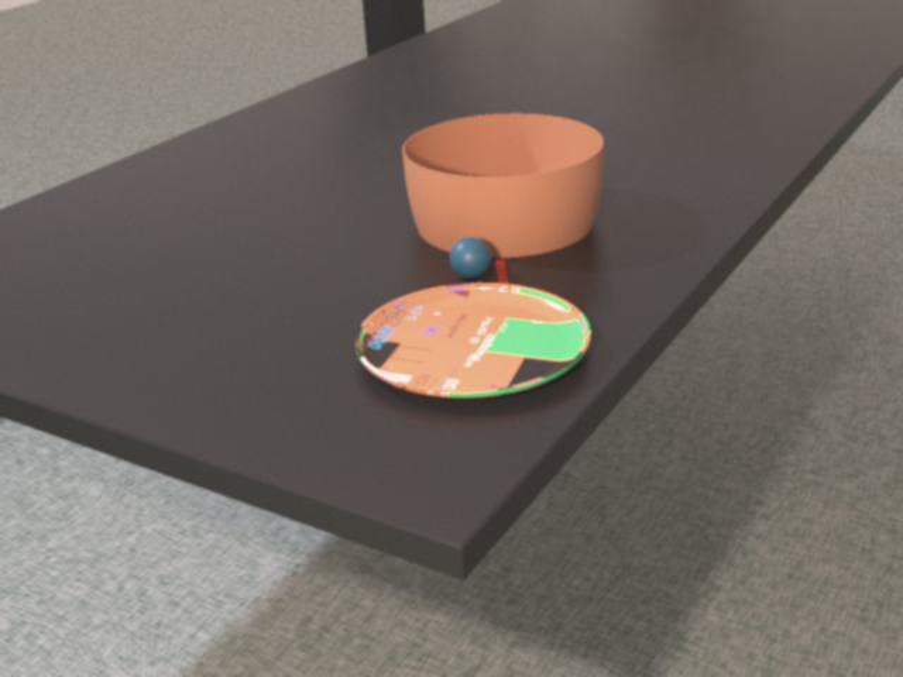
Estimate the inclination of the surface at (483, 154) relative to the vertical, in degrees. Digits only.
6

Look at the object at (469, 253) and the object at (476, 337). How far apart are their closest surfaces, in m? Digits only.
0.031

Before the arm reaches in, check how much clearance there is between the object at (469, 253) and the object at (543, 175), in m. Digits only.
0.021

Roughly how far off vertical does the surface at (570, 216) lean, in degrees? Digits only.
8

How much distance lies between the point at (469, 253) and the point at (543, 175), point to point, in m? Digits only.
0.107

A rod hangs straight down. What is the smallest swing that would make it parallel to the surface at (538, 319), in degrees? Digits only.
88

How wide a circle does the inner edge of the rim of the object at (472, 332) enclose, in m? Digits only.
0.193

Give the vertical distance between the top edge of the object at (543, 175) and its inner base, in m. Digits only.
0.085

